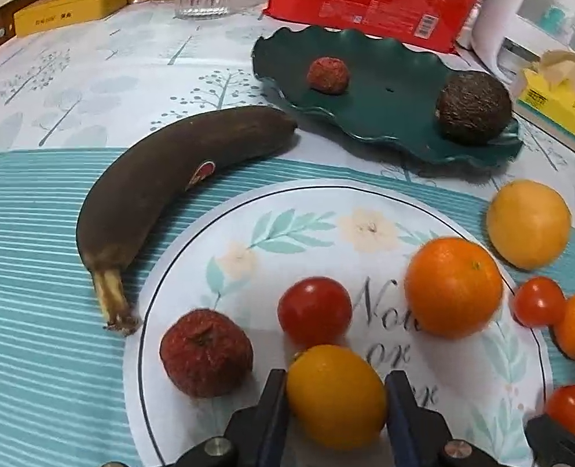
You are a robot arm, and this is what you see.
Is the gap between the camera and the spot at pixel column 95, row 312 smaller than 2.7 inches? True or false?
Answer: false
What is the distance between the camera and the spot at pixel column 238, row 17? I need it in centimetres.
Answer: About 42.0 centimetres.
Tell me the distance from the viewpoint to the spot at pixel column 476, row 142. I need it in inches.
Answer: About 9.7 inches from the camera.
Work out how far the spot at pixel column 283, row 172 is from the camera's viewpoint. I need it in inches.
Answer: Its depth is about 8.0 inches.
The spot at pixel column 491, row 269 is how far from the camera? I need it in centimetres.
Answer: Around 13.2 centimetres.
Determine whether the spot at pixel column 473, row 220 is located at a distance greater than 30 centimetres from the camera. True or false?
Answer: false
